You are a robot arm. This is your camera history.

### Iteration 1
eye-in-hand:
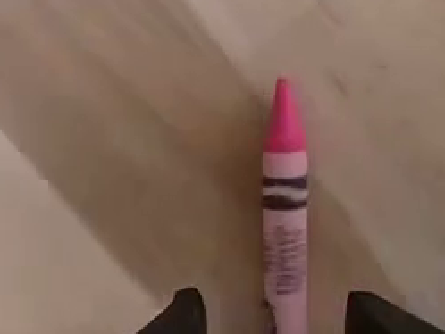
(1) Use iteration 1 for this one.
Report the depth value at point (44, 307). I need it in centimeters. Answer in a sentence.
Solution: Point (44, 307) appears at a camera distance of 12.5 centimeters.

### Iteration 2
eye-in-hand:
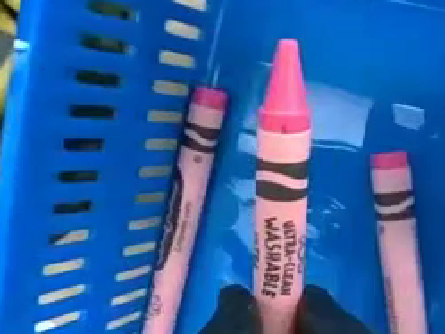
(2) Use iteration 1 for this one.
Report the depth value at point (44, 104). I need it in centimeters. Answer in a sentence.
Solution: The z-distance from the camera to point (44, 104) is 11.5 centimeters.
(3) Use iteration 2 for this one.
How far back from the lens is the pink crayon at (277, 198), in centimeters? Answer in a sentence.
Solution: The pink crayon at (277, 198) sits 9.2 centimeters from the camera.

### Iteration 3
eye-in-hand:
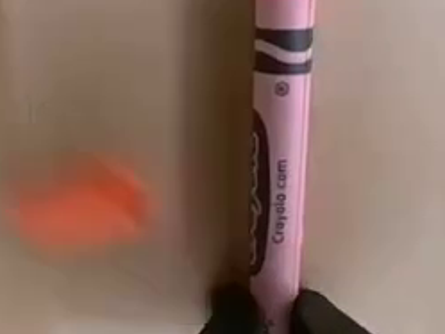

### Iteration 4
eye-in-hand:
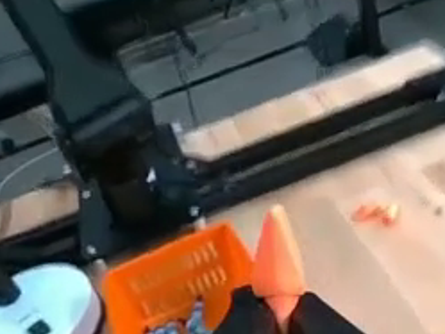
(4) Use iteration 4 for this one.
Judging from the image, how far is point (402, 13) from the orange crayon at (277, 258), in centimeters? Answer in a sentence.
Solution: Point (402, 13) and the orange crayon at (277, 258) are 306.3 centimeters apart.
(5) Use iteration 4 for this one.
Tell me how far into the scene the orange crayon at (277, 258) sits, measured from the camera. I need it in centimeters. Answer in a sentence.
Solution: The orange crayon at (277, 258) is at a depth of 10.1 centimeters.
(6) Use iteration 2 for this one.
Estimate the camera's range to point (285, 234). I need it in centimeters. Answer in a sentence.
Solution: The range from the camera to point (285, 234) is 9.3 centimeters.
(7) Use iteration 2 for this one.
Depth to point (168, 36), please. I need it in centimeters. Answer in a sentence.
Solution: The picture puts point (168, 36) at a depth of 13.7 centimeters.
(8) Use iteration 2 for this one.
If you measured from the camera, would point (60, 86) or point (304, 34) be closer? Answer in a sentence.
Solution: The nearer to the camera, of point (60, 86) and point (304, 34), is point (60, 86).
